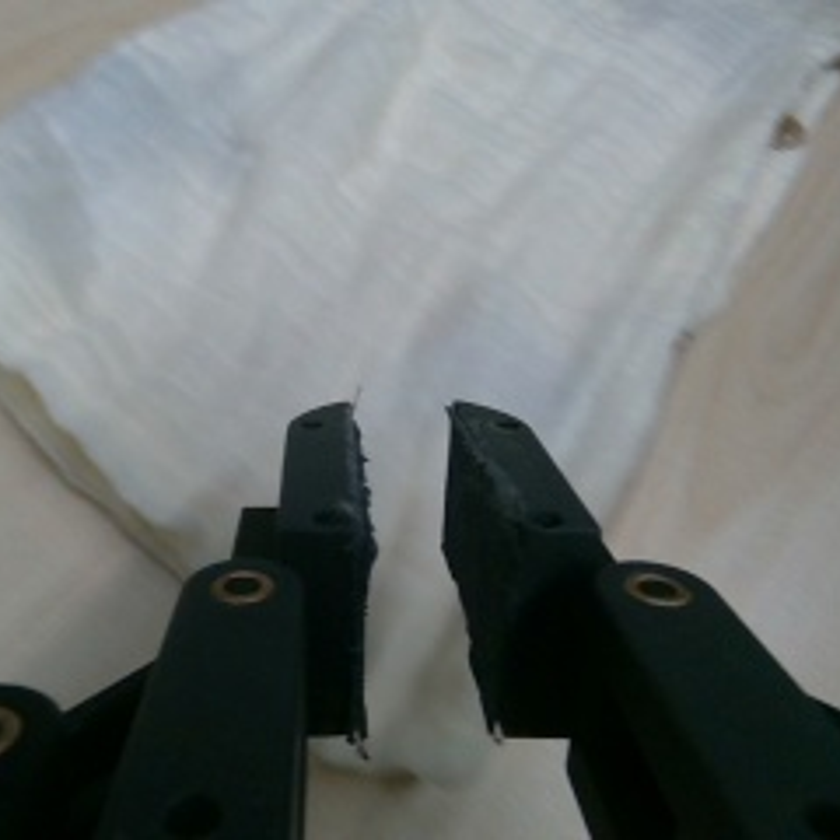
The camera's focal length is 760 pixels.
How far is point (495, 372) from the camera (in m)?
0.160
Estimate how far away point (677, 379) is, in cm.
16.6
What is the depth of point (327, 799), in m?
0.117
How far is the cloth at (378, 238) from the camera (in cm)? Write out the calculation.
Actual span ≈ 15.1 cm
Endpoints: (86, 74), (659, 397)
Apparent span = sqrt((659 - 86)^2 + (397 - 74)^2) = 658 px
Distance from the camera = focal length * actual span / apparent span = 760 * 15.1 / 658 = 17.4 cm
